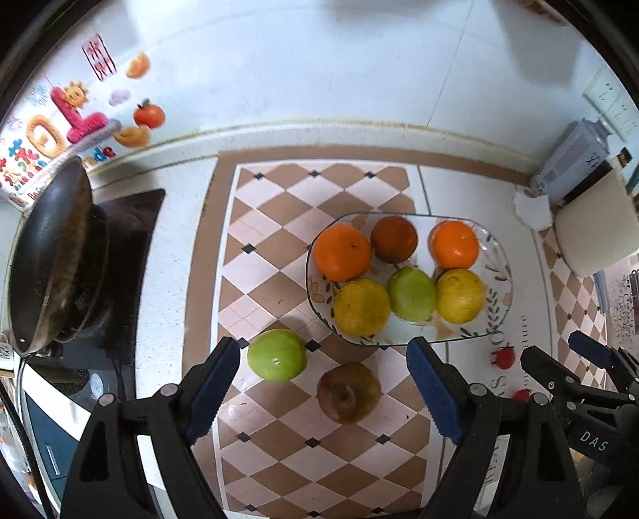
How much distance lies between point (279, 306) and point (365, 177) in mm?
225

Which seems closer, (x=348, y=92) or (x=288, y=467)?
(x=288, y=467)

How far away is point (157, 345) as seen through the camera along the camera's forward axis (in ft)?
0.892

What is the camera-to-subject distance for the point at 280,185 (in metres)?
0.343

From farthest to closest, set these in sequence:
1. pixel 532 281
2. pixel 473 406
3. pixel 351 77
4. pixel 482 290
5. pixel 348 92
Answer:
pixel 532 281 > pixel 348 92 > pixel 351 77 > pixel 482 290 > pixel 473 406

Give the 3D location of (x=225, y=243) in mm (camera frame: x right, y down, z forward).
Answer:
(-132, -39, 315)

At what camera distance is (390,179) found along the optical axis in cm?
34.7

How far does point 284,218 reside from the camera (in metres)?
0.326

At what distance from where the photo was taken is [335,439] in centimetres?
24.1

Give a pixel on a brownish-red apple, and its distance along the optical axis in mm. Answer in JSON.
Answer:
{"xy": [348, 392], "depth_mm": 208}

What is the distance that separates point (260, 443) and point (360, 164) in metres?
0.418

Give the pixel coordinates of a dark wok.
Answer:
[52, 256]

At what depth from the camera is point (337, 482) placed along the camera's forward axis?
0.725ft

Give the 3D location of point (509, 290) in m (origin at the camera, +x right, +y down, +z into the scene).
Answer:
(0.258, 0.026, 0.265)

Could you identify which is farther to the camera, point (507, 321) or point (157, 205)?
point (157, 205)

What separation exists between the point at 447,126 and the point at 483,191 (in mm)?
130

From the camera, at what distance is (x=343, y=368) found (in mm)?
229

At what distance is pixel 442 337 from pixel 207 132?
0.458 meters

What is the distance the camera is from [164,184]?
1.155 ft

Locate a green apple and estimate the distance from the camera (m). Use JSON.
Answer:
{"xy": [411, 294], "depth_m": 0.234}

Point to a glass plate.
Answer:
(501, 276)
